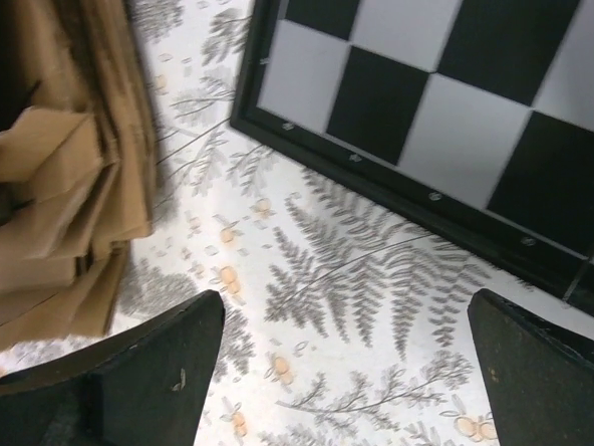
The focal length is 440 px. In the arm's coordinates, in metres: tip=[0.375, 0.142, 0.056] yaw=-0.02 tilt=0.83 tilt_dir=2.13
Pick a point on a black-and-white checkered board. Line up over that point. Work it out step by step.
Black-and-white checkered board: pixel (552, 107)
Spot straight below the gripper: (406, 266)
Gap right in the image ≈ 0.057 m
Gap up in the image ≈ 0.062 m
Image right, in the arm's axes = (cos(yaw), sin(yaw)) = (cos(-0.02), sin(-0.02)) = (1.000, -0.020)
Image up, in the arm's axes = (-sin(yaw), cos(yaw)) = (0.020, 1.000)
Move = gap right * image right + gap up * image up = 0.057 * (1.000, -0.020) + 0.062 * (0.020, 1.000) = (0.058, 0.061) m
Target = tip + move = (0.375, 0.142) + (0.058, 0.061) = (0.433, 0.203) m
Distance to move = sqrt(0.058^2 + 0.061^2) = 0.084 m
Lined up before moving (within 0.02 m)? 0.084 >= 0.02, so no
